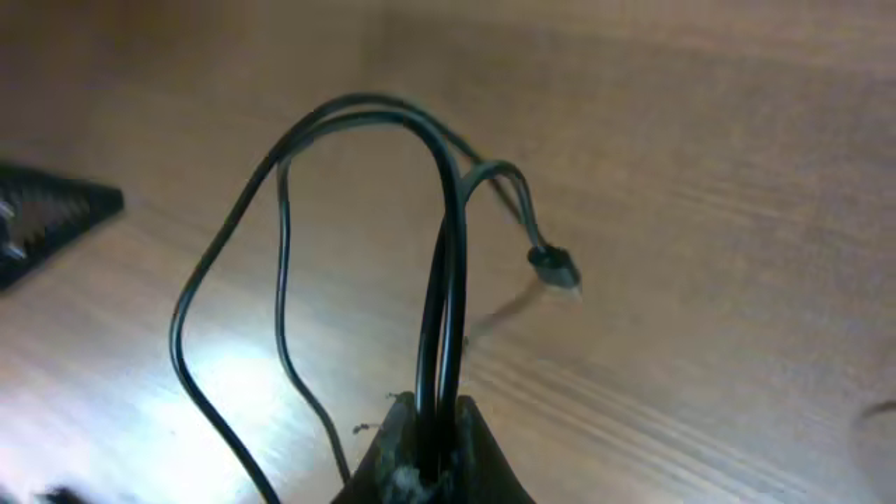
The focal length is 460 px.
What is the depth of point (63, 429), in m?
0.532
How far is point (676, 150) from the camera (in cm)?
30.2
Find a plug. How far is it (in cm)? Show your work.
Location: (557, 273)
Edges: (528, 260), (579, 273)
Apparent size = sqrt((579 - 528)**2 + (273 - 260)**2) = 53 px
True size ~ 3.8 cm
Distance = focal length * true size / apparent size = 460 * 3.8 / 53 = 33.0 cm
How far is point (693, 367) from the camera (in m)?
0.294
